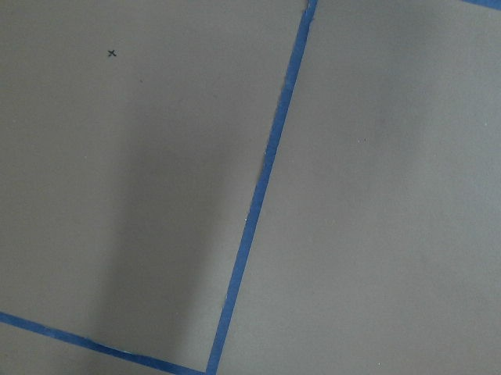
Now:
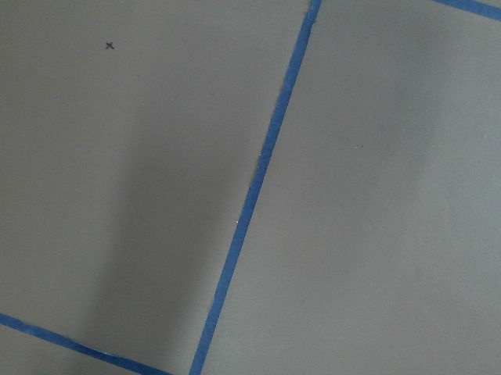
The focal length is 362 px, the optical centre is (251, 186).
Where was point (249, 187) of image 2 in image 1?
[255, 185]
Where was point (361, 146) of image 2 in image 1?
[363, 140]
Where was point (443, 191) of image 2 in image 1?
[445, 180]
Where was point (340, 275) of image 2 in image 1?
[349, 266]
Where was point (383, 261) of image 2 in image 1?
[389, 250]
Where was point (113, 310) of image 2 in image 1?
[130, 310]
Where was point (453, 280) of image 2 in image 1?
[459, 265]
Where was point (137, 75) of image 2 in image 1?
[140, 81]
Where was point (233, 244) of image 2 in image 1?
[243, 241]
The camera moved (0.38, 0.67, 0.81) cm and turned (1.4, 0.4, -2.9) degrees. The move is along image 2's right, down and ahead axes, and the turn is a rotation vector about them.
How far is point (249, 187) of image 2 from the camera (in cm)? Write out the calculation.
Match in image 1: (255, 185)
Lens distortion: small
Without the rotation = (255, 185) rotated by (-1.4, -0.4, 2.9) degrees = (252, 194)
Shift in y = 194 - 187 = 7 px, too small to triangulate
Depth: about 32.7 cm
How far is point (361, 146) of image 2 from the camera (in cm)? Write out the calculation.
Match in image 1: (363, 140)
Lens distortion: small
Without the rotation = (363, 140) rotated by (-1.4, -0.4, 2.9) degrees = (362, 155)
Shift in y = 155 - 146 = 9 px, too small to triangulate
Depth: about 32.1 cm
